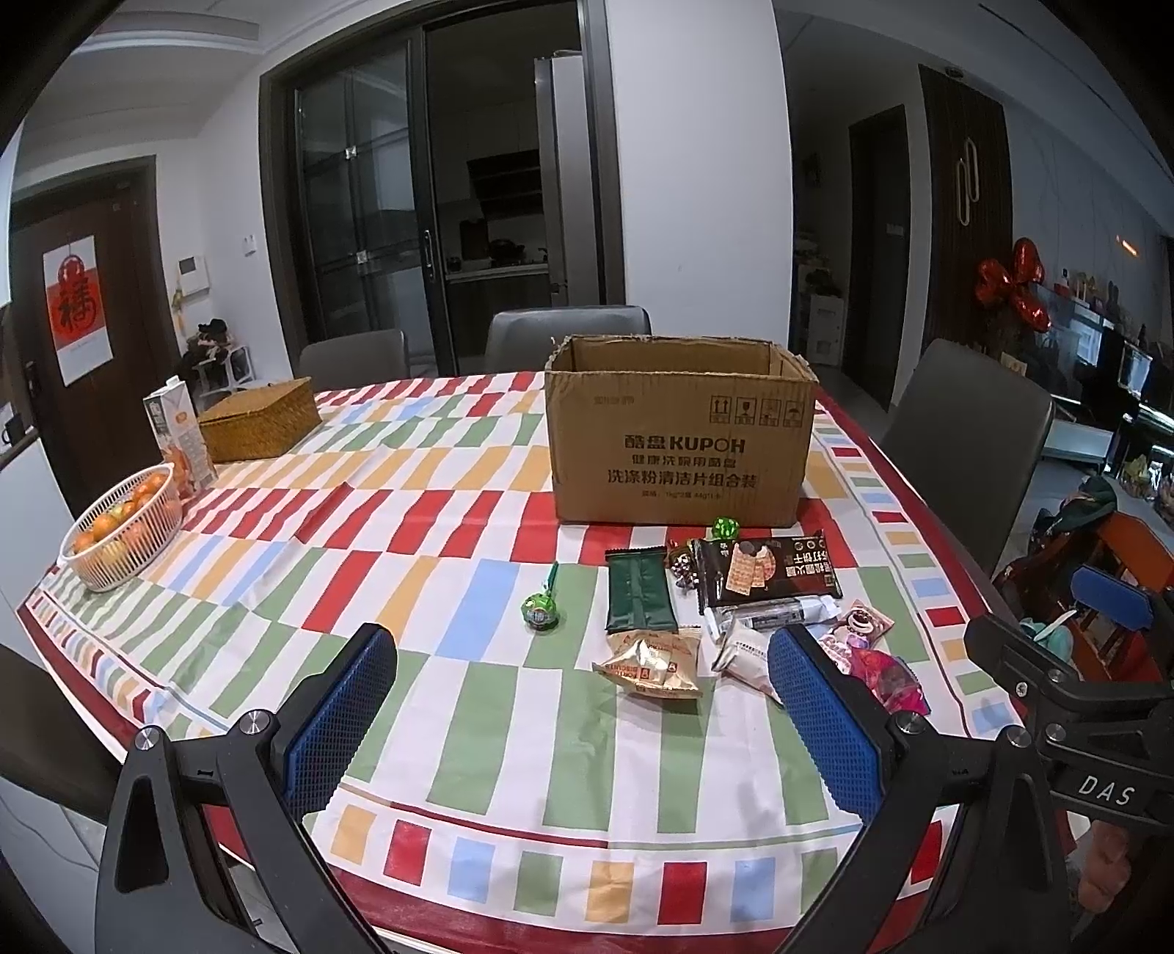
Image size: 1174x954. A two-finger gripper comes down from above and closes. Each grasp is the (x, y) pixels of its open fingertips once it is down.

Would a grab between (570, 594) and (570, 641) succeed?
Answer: No

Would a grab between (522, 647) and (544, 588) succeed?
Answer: Yes

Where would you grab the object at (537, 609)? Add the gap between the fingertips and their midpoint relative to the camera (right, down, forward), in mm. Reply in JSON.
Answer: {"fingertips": [[503, 613], [577, 616]], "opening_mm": 57, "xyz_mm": [-32, 89, 337]}

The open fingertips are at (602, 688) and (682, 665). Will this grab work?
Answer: No

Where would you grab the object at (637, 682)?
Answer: [[621, 630], [679, 727]]

